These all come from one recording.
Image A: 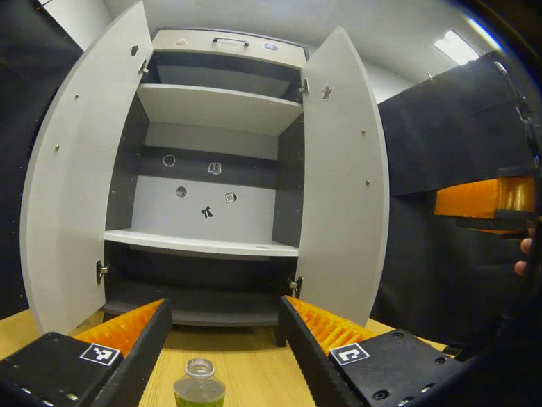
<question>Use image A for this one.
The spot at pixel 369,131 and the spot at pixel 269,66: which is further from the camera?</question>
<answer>The spot at pixel 269,66.</answer>
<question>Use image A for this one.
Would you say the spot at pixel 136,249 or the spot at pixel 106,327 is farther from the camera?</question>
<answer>The spot at pixel 136,249.</answer>
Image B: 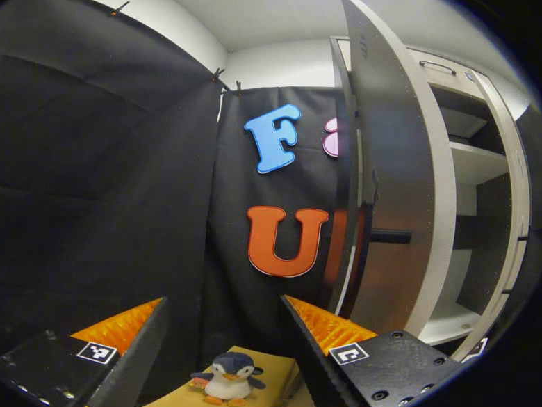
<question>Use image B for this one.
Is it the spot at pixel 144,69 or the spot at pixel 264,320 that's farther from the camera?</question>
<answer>The spot at pixel 264,320.</answer>
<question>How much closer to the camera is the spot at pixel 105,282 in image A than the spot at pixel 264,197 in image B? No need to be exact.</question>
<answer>24 inches.</answer>
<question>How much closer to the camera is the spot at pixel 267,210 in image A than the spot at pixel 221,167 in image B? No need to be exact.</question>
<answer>8 inches.</answer>
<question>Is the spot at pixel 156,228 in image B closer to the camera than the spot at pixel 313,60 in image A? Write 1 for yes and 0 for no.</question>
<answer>0</answer>
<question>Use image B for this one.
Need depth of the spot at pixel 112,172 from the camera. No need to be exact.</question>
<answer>Approx. 20 inches.</answer>
